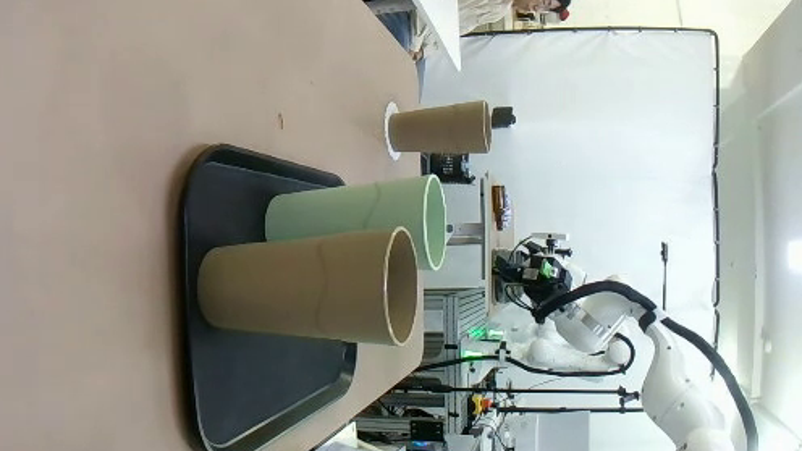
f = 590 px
Input: Does the tan cup at (x=350, y=285) fit in 5 in of space side to side? (yes/no)
Output: yes
Input: From the image, estimate how long the tan cup at (x=350, y=285) really is. In inches, please.
Output: approx. 6.6 in
Input: Do you think the green cup at (x=411, y=204) or the tan cup at (x=350, y=285) is closer to the camera?
Output: the tan cup
Input: i need the depth for the black tray at (x=253, y=382)
In inches, please.
Output: approx. 20.1 in
